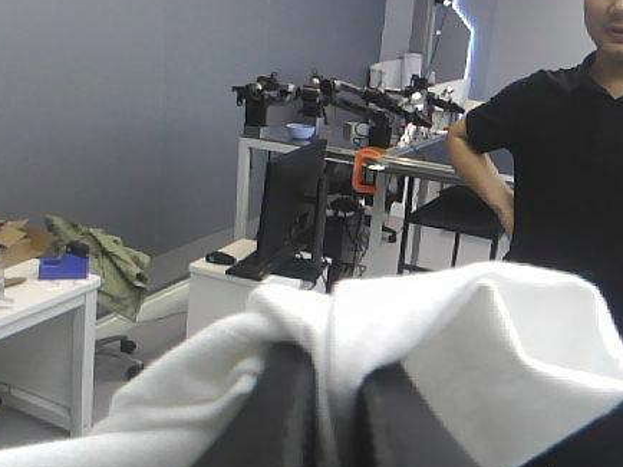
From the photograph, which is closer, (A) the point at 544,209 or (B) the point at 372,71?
(A) the point at 544,209

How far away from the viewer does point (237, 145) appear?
14.231ft

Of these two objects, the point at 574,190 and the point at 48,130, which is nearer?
the point at 574,190

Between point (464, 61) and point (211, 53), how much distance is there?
256.2 cm

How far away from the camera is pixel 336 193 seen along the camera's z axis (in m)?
3.294

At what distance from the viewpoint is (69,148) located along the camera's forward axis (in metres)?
3.114

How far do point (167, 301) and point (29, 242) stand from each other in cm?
109.6

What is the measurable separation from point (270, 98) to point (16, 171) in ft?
3.641

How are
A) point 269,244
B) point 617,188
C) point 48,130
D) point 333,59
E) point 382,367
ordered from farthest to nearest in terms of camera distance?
1. point 333,59
2. point 48,130
3. point 269,244
4. point 617,188
5. point 382,367

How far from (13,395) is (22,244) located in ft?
2.190

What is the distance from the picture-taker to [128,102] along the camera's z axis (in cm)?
338.3

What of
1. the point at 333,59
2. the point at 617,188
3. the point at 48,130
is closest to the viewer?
the point at 617,188

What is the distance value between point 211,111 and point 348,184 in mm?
1183

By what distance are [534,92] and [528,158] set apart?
13.1cm

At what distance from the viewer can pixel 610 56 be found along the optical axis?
1.176 meters

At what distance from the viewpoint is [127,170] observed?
3.487 m

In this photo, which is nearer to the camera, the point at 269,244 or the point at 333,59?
the point at 269,244

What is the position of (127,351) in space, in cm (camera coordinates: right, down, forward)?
(-85.1, 54.2, 333.4)

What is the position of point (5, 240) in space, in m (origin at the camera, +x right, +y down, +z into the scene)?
(-1.054, 0.023, 2.484)

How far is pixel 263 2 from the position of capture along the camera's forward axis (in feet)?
13.956

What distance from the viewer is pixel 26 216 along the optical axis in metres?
2.990

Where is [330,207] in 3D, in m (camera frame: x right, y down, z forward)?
(0.091, -0.122, 3.318)

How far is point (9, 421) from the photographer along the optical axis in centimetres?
278.4
